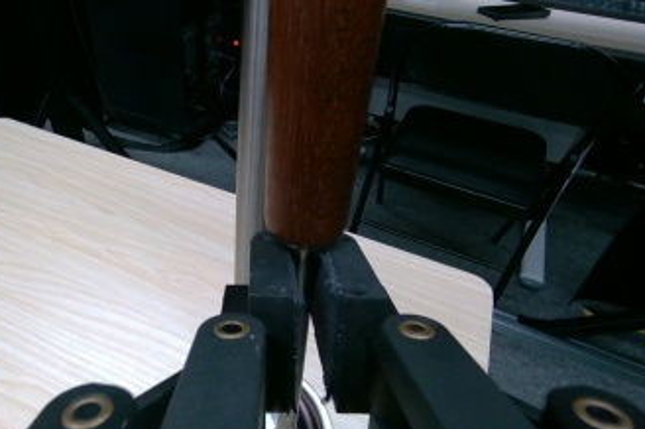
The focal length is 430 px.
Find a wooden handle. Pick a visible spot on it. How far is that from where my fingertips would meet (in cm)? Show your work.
Where the fingertips would meet: pixel (296, 260), depth: about 11.2 cm
Wooden handle: pixel (325, 32), depth: about 6.8 cm
Ahead = object depth - fingertip depth = 6.8 - 11.2 = -4.4 cm
Right of the fingertips: about 0.1 cm
Down from the fingertips: about -3.9 cm
Total distance = sqrt(ahead^2 + right^2 + down^2) = sqrt((-4.4)^2 + 0.1^2 + (-3.9)^2) = 5.9 cm
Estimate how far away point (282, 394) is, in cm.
7.9
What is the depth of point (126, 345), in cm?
40.0
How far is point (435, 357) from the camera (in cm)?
6.4
